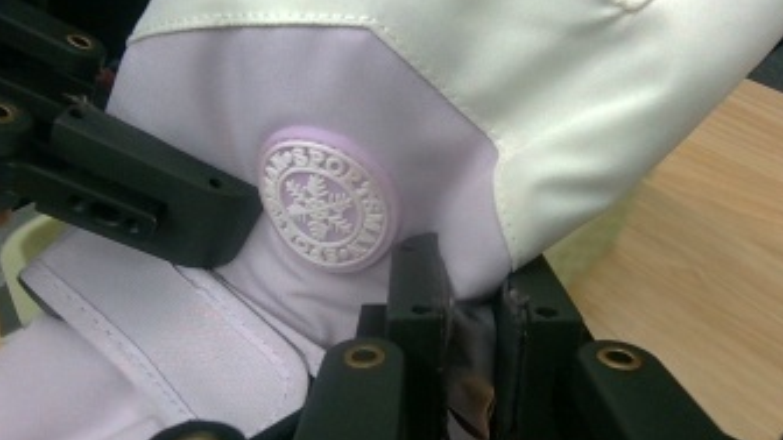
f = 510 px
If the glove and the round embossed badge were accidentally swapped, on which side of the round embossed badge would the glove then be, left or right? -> Left.
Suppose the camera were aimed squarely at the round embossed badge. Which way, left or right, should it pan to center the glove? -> Right.
